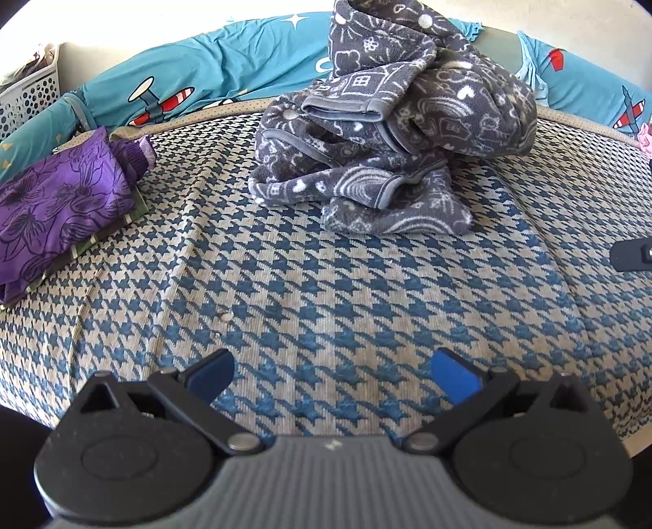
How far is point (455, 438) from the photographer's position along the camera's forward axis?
6.0cm

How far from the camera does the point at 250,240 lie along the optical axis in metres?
0.253

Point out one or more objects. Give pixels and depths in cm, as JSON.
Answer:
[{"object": "crumpled grey garment", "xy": [391, 134], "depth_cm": 22.4}, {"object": "teal pillow", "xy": [212, 86], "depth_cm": 44.3}]

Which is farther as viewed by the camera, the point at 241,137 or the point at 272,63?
the point at 272,63

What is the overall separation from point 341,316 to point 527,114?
0.844 feet

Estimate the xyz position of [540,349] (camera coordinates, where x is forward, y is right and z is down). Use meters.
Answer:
(0.169, 0.142, 0.047)

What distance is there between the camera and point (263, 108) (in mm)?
458

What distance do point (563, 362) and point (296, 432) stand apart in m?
0.183

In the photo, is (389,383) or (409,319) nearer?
(389,383)

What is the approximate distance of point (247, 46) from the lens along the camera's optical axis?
1.350 feet

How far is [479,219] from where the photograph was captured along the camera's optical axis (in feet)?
0.860

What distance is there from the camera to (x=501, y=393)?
2.99 inches

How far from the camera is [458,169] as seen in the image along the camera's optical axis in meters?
0.317

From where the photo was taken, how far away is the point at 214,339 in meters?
0.191

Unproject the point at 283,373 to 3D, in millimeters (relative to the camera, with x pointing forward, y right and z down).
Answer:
(177, -30, 56)

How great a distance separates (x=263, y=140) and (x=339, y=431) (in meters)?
0.257

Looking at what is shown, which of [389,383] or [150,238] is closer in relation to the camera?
[389,383]

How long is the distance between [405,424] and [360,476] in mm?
118
